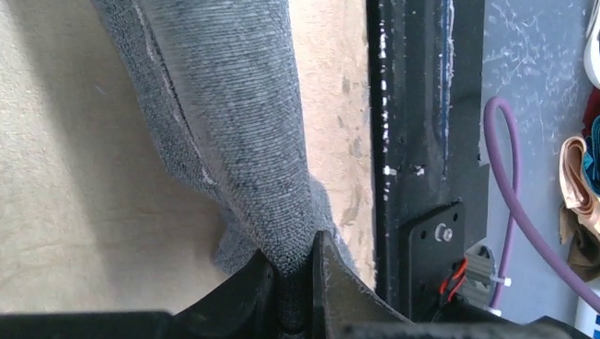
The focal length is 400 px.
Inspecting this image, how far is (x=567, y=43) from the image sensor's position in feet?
1.271

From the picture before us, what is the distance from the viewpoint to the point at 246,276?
98mm

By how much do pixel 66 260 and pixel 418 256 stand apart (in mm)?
213

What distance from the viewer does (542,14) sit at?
0.338 meters

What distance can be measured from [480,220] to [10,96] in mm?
319

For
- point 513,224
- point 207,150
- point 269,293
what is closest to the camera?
point 269,293

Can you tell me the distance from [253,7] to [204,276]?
117 mm

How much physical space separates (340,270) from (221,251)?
89 millimetres

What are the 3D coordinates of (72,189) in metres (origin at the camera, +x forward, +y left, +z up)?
(0.139, 0.077, -0.007)

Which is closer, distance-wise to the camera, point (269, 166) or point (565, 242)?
point (269, 166)

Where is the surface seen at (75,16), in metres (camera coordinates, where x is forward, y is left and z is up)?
(0.132, 0.072, 0.050)

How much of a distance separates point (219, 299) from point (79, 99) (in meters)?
0.092

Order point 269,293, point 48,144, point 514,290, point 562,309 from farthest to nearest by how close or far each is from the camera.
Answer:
1. point 562,309
2. point 514,290
3. point 48,144
4. point 269,293

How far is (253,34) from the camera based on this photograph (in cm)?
10.8

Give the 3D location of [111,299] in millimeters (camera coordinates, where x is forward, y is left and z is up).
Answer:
(153, 71, -49)

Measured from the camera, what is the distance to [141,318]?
3.6 centimetres

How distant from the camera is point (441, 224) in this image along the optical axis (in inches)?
11.25

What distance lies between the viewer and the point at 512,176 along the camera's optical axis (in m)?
0.347

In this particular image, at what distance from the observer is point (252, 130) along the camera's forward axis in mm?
109

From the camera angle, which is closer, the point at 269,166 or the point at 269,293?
the point at 269,293

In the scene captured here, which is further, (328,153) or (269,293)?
(328,153)

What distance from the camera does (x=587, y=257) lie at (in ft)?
1.551

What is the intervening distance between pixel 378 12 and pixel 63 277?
193mm
